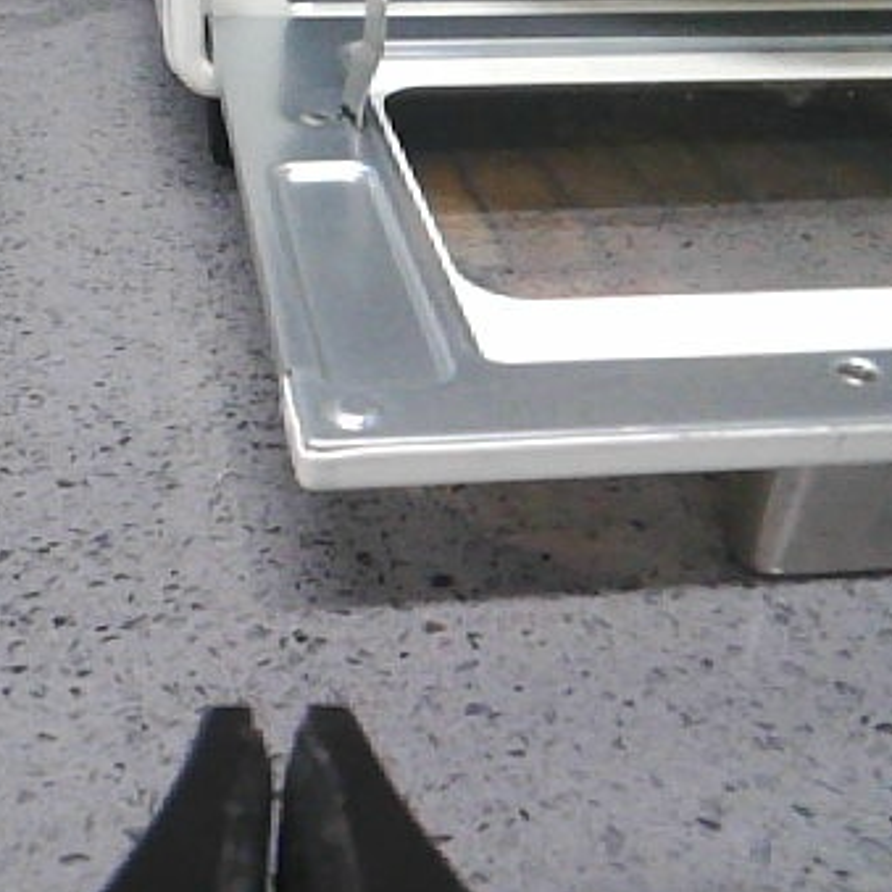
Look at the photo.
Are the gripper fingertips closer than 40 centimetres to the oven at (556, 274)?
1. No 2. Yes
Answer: 2
